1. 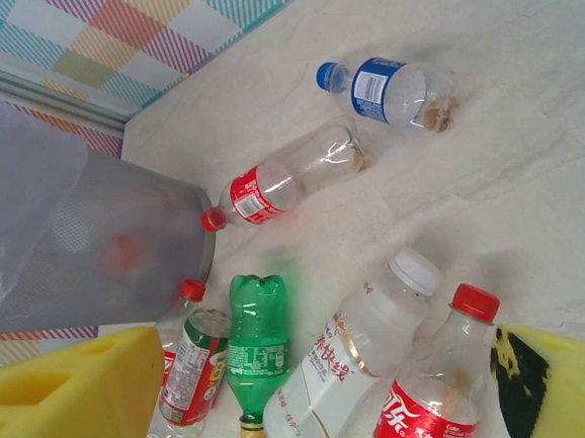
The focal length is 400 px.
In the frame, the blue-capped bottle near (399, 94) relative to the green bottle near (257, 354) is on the right.
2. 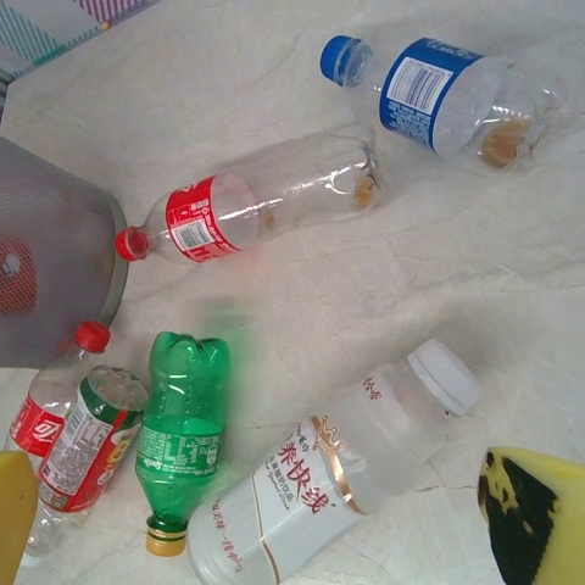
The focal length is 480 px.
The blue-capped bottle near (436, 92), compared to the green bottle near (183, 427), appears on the right side in the image.
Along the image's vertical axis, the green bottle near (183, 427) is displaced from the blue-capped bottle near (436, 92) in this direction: down.
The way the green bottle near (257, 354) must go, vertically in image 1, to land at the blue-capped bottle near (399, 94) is up.
